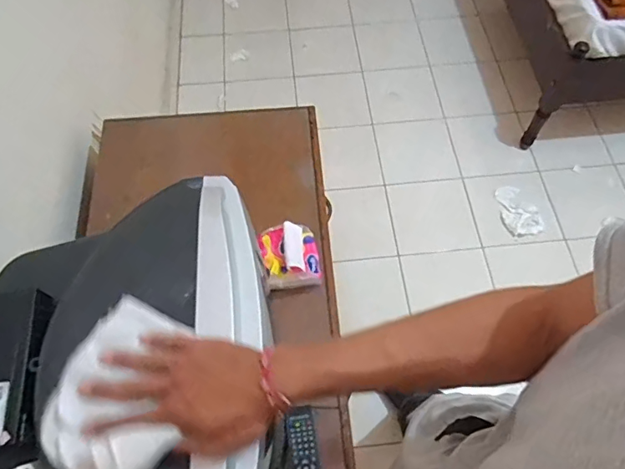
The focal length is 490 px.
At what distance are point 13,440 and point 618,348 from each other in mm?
536

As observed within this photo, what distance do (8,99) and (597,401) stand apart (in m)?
1.23

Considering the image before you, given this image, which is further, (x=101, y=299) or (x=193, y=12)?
(x=193, y=12)

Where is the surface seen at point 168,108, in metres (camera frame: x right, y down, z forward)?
(-0.612, -0.536, 2.108)

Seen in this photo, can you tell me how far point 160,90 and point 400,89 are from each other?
39.33 inches

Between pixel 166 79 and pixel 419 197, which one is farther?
pixel 166 79

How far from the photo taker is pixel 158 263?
559mm

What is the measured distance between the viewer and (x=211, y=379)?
442 mm

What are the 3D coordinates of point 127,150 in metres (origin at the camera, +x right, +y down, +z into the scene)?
(-0.392, -0.177, 1.051)

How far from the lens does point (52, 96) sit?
1155 mm

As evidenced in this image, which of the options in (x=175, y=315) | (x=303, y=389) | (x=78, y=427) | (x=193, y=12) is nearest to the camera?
(x=303, y=389)

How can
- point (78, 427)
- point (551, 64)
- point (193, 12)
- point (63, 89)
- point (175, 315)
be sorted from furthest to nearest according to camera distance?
point (193, 12)
point (551, 64)
point (63, 89)
point (175, 315)
point (78, 427)

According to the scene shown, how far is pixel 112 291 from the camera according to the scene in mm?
544

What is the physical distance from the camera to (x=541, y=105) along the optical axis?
1.76 meters

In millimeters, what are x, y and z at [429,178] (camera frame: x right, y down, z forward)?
(428, -206, 1803)

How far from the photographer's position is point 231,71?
2.14m

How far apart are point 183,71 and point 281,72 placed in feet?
1.36

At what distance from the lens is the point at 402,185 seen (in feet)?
5.85

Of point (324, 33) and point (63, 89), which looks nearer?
point (63, 89)

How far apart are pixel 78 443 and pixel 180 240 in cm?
22.6

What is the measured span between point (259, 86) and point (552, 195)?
4.055 ft

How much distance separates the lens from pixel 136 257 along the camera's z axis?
0.56 m

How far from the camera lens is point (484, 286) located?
5.472 feet
